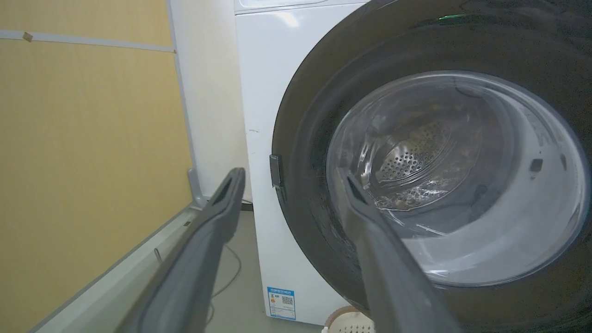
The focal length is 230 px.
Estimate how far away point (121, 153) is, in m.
0.77
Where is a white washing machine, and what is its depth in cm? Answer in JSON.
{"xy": [282, 26], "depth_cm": 35.7}
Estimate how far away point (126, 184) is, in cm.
78.9
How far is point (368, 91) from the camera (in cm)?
36.1
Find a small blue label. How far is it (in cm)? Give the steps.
Pixel: (280, 296)
Edge pixels: (268, 303), (294, 302)
Size in pixels = sqrt((294 - 268)**2 + (303 - 302)**2) = 26 px
Physical size ~ 6.9 cm
Depth = focal length * physical size / size in pixels = 230 * 6.9 / 26 = 61.0 cm
